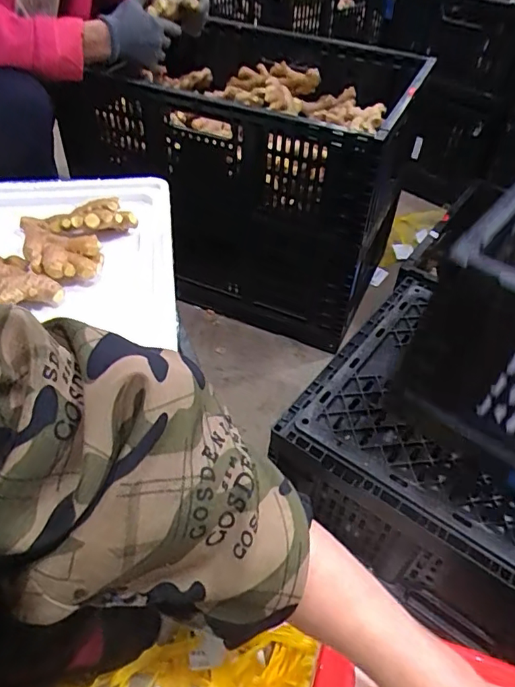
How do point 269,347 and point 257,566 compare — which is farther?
point 269,347

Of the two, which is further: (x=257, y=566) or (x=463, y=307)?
(x=463, y=307)

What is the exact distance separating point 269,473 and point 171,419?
0.077m

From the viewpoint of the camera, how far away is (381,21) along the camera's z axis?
1.220 m

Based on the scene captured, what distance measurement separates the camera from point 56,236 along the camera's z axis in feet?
2.267

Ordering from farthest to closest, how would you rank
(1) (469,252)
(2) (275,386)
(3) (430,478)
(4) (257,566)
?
1. (2) (275,386)
2. (3) (430,478)
3. (1) (469,252)
4. (4) (257,566)

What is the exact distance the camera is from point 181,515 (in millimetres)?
253

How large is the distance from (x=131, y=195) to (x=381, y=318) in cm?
43.3

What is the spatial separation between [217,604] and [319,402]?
15.62 inches

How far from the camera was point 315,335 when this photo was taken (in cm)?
99.4

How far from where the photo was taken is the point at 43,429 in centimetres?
23.2

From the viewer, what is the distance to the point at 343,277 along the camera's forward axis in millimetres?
888

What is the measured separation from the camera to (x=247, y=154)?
32.32 inches

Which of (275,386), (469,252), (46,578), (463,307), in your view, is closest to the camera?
(46,578)

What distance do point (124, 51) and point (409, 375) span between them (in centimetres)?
76.6

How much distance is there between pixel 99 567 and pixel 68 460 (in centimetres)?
5.3

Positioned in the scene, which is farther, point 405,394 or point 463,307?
point 405,394

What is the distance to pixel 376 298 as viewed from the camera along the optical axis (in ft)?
3.791

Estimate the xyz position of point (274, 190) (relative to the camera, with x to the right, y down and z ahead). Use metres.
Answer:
(0.029, -0.252, 0.842)

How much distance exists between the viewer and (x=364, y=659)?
27.3cm

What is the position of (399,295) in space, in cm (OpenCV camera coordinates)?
(22.7, -7.6, 81.5)

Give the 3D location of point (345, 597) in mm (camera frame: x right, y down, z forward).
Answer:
(48, 138, 278)

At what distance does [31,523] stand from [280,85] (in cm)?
96.2
